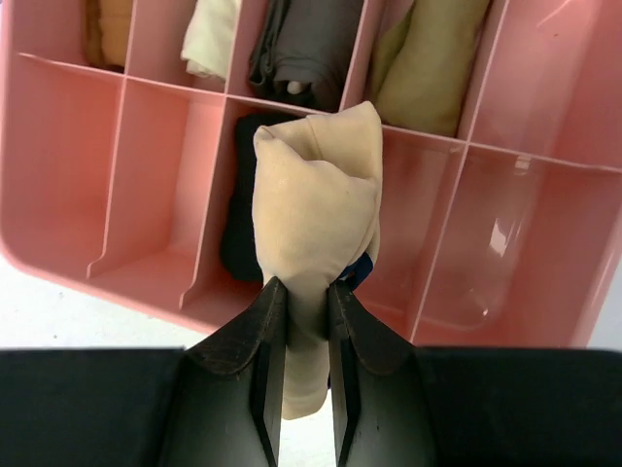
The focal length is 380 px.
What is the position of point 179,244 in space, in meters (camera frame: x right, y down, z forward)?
(-0.094, 0.009, 0.278)

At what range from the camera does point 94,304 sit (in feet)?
1.008

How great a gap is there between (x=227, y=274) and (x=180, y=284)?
0.093ft

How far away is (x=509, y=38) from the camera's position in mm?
217

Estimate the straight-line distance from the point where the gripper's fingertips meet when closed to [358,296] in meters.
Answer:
0.116

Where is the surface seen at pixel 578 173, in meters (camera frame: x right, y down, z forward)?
(0.129, -0.028, 0.181)

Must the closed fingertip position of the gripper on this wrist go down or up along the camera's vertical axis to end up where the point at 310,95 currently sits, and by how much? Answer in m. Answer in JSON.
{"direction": "up", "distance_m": 0.091}

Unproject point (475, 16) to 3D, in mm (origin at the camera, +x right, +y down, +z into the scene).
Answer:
(87, -113, 198)

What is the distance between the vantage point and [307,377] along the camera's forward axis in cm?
14.3

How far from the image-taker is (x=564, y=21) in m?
0.210

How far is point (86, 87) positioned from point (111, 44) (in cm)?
3.4

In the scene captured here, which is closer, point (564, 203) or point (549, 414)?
point (549, 414)

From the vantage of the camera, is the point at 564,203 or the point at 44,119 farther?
the point at 44,119

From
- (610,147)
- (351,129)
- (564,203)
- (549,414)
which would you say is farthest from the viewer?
(564,203)

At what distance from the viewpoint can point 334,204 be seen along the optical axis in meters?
0.123

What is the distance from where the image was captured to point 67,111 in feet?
0.776

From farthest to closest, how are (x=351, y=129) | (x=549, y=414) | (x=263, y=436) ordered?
(x=351, y=129) → (x=263, y=436) → (x=549, y=414)

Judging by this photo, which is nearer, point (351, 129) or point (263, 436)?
point (263, 436)

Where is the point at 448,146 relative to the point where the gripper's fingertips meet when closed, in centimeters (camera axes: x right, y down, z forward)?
(7.3, -6.2, 4.3)

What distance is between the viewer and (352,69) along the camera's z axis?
18.0 cm

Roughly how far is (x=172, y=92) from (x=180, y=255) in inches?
4.29

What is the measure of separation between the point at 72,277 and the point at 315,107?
163 mm

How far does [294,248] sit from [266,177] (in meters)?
0.025

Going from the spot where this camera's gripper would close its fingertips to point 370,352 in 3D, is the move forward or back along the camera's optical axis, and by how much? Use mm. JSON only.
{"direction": "back", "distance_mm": 73}

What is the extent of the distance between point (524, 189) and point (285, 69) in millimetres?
154

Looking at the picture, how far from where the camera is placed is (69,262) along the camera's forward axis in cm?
22.2

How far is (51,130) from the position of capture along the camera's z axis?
232 mm
